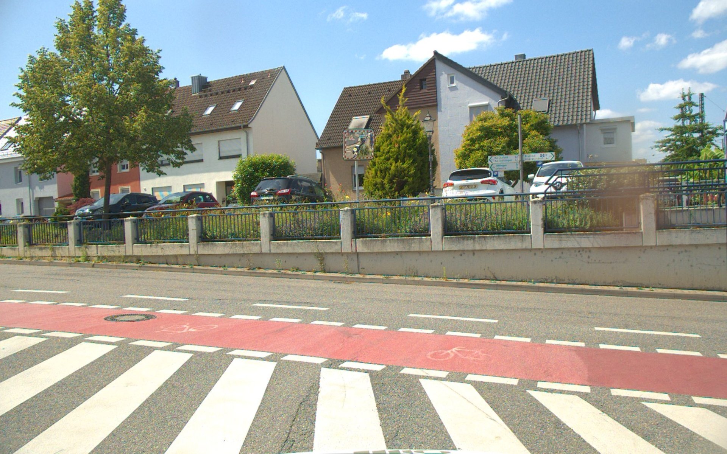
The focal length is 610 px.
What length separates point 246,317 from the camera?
9.63m

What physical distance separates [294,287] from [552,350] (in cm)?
770

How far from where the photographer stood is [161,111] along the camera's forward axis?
2371 cm

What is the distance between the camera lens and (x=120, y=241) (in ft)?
67.4

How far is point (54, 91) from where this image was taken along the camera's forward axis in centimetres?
2066

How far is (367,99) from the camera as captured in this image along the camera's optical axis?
138ft

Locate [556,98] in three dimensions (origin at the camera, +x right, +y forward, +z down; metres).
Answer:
(10.78, 35.27, -6.86)

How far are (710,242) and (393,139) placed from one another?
20520 mm

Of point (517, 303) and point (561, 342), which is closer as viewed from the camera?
point (561, 342)

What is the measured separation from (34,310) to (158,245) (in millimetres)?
9355

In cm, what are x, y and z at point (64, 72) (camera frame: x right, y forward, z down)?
(-1137, 2278, -536)

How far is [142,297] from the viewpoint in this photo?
39.0 ft

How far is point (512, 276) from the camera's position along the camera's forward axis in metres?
15.6

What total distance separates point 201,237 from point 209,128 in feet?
92.9

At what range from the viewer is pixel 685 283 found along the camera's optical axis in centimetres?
1442

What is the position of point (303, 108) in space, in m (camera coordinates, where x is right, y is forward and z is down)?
(-5.44, 50.72, -9.07)

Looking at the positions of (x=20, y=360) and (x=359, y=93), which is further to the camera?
(x=359, y=93)

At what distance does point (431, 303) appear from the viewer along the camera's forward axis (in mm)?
11848

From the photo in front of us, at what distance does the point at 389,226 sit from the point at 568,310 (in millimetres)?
6607

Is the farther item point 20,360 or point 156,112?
point 156,112

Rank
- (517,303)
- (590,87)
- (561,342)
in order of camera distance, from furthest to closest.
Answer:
1. (590,87)
2. (517,303)
3. (561,342)

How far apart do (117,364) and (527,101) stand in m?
32.8

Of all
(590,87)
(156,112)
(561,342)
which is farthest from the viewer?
(590,87)
